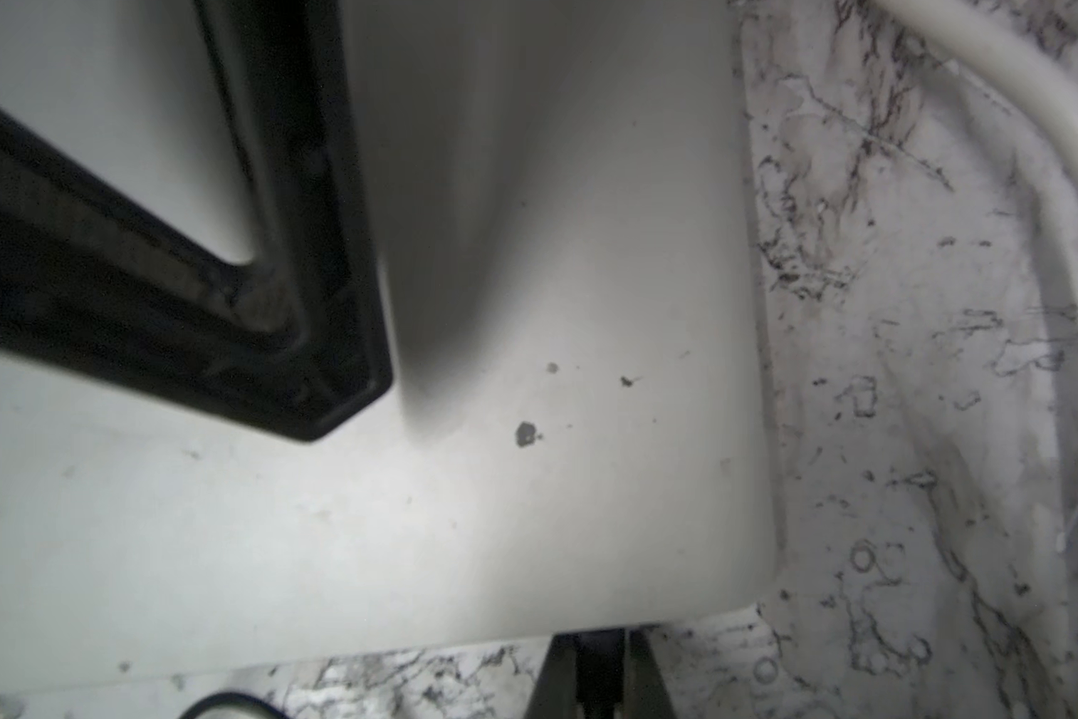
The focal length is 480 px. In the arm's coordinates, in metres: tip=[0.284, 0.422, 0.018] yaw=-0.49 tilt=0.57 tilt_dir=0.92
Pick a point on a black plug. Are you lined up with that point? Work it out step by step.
Black plug: at (599, 678)
Spot straight below the gripper: (605, 668)
Offset right in the image ≈ -0.002 m
Offset up in the image ≈ 0.001 m
Image right, in the arm's axes = (cos(yaw), sin(yaw)) = (cos(-0.49), sin(-0.49)) = (0.882, -0.471)
Image up, in the arm's axes = (-sin(yaw), cos(yaw)) = (0.471, 0.882)
Move = offset right × image right + offset up × image up = -0.002 × (0.882, -0.471) + 0.001 × (0.471, 0.882) = (-0.001, 0.002) m
Goal = tip + move = (0.284, 0.422) + (-0.001, 0.002) = (0.283, 0.424) m
Length of the move = √((-0.001)² + 0.002²) = 0.002 m
Lined up (within 0.02 m)? 0.002 < 0.02, so yes
